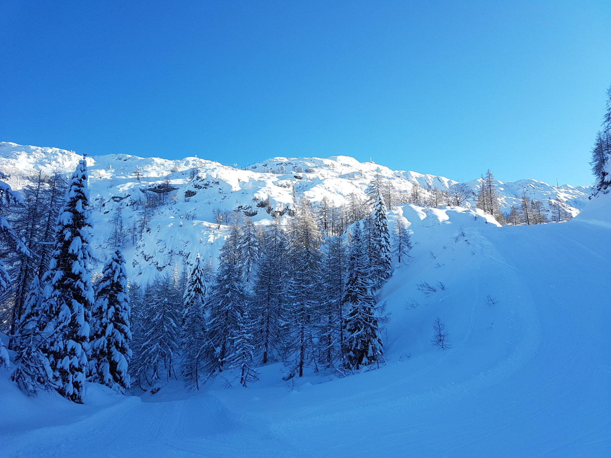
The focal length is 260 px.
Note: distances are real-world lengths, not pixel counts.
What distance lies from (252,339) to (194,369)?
9.17 metres

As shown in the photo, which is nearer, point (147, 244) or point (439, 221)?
point (439, 221)

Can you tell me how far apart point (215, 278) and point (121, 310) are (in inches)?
412

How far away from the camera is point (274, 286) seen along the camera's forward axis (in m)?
26.5

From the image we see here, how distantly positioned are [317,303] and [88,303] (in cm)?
1461

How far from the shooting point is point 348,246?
23.3 m

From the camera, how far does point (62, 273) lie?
1216cm

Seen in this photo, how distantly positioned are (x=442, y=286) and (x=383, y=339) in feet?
21.4

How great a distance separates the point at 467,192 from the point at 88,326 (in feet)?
259

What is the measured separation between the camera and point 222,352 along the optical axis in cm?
2708

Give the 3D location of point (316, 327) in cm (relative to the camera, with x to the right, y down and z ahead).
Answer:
(86, 806, 2127)

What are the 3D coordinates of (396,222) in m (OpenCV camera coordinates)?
(15.10, -1.11, 43.19)

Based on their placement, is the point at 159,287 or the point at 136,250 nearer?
the point at 159,287

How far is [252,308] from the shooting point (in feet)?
90.8

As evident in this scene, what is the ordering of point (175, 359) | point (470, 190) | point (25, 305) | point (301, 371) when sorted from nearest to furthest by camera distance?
point (25, 305), point (301, 371), point (175, 359), point (470, 190)

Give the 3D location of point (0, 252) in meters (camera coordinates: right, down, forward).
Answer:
(-14.11, 1.07, 12.02)

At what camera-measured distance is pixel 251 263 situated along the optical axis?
5034cm

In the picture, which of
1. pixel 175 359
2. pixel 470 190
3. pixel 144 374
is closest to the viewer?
pixel 144 374

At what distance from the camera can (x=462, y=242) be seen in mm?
28625

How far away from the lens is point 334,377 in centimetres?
1747

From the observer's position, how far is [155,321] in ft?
90.1

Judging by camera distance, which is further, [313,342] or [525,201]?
[525,201]

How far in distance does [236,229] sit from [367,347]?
43.8 meters
